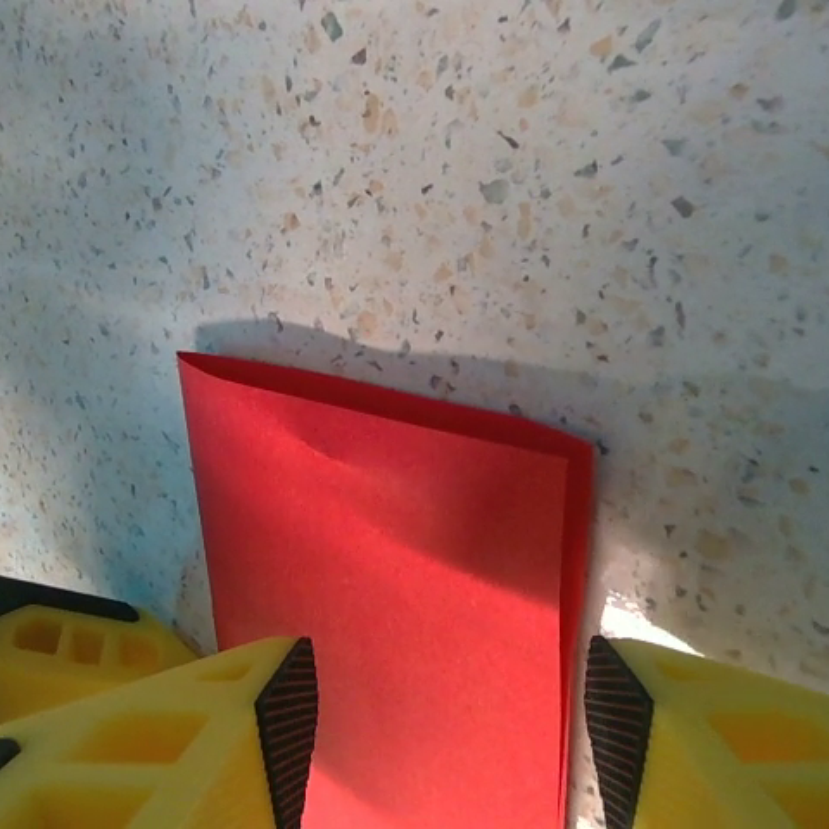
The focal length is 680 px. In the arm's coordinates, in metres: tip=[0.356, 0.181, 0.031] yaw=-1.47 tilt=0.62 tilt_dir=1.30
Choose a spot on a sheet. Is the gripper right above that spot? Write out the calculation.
Sheet: pixel (387, 570)
Going straight down, the gripper lands at: (519, 609)
Offset right in the image ≈ -0.026 m
Offset up in the image ≈ 0.001 m
Image right, in the arm's axes = (cos(yaw), sin(yaw)) = (cos(-1.47), sin(-1.47)) = (0.101, -0.995)
Image up, in the arm's axes = (-sin(yaw), cos(yaw)) = (0.995, 0.101)
Move = offset right × image right + offset up × image up = -0.026 × (0.101, -0.995) + 0.001 × (0.995, 0.101) = (-0.002, 0.026) m
Target = tip + move = (0.356, 0.181) + (-0.002, 0.026) = (0.354, 0.207) m
Distance to move = √((-0.002)² + 0.026²) = 0.026 m
Lined up (within 0.02 m)? 0.026 ≥ 0.02, so no
